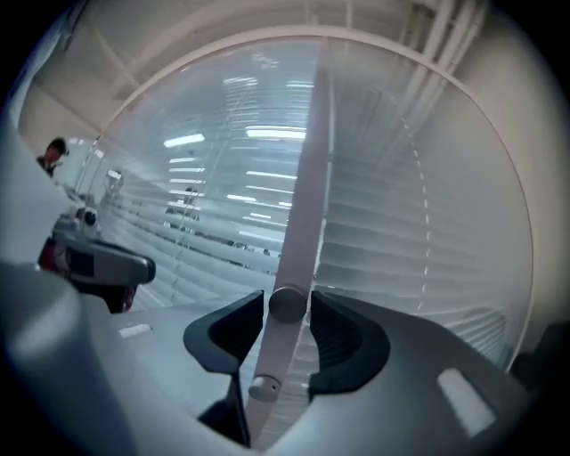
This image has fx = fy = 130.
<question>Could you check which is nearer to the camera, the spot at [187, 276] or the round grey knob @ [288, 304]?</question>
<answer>round grey knob @ [288, 304]</answer>
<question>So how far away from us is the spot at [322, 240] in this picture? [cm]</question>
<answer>14.3</answer>
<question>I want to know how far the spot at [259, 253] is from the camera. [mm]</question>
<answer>154</answer>
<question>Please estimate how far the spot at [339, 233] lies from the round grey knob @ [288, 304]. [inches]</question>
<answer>3.6</answer>
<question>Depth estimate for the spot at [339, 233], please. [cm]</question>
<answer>14.4</answer>
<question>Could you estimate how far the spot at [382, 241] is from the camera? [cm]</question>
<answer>13.9</answer>
